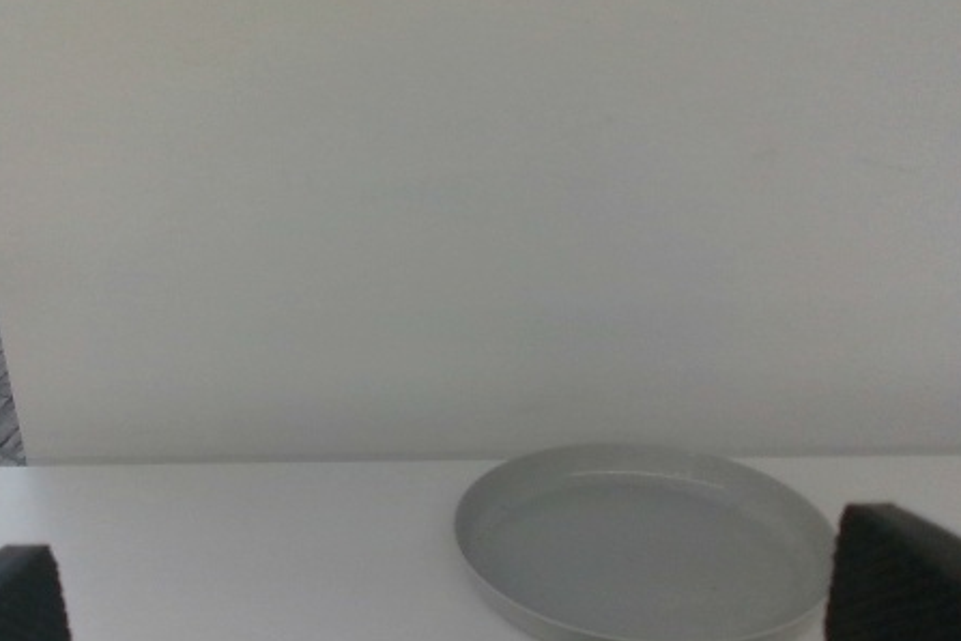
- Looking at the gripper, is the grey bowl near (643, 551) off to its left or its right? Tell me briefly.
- Right, as far as I can tell.
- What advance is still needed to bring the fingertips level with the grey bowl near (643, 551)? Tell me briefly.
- Around 32.7 centimeters to go.
